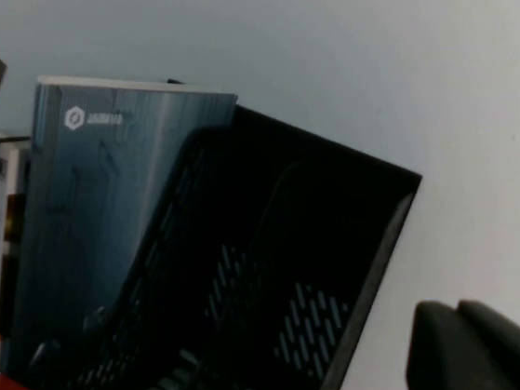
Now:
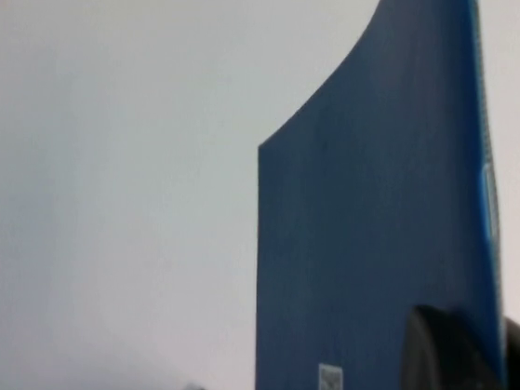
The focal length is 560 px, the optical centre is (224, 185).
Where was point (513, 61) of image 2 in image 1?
out of view
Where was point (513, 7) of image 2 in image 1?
out of view
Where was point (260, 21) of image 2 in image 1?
out of view
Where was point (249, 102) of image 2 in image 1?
out of view
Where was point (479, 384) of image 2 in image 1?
on the gripper
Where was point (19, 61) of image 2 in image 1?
out of view
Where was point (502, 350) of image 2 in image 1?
on the gripper
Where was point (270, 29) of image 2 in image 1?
out of view
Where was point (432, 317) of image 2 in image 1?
on the gripper
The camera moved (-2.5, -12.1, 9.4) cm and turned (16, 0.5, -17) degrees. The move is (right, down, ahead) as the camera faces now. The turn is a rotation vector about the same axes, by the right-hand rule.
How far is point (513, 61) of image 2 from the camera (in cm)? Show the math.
Same point in image 1: out of view, so can't triangulate
Estimated depth: about 43.6 cm
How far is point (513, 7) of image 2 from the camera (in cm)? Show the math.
Same point in image 1: out of view, so can't triangulate
Estimated depth: about 43.7 cm
